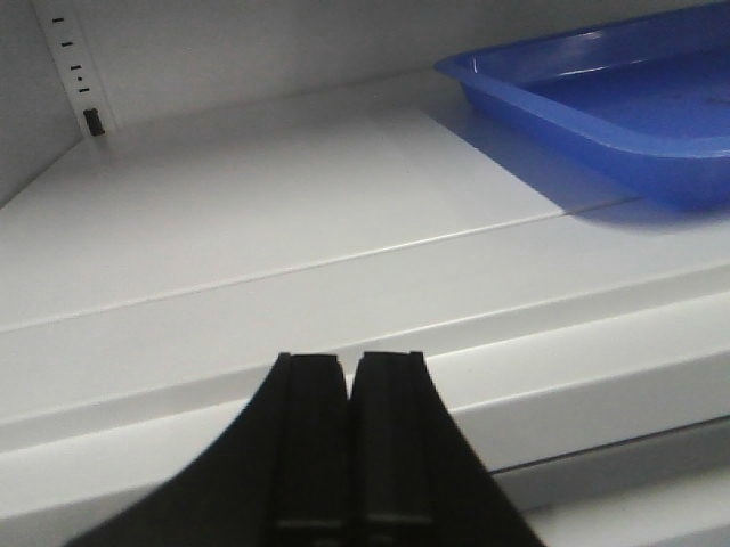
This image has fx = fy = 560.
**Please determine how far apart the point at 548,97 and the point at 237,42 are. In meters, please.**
About 0.282 meters

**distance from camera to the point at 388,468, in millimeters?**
About 76 millimeters

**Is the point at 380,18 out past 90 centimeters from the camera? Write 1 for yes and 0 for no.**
0

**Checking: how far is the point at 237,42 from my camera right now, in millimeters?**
About 503 millimeters

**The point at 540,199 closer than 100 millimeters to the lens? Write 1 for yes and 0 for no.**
0

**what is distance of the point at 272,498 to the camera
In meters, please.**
About 0.070 meters

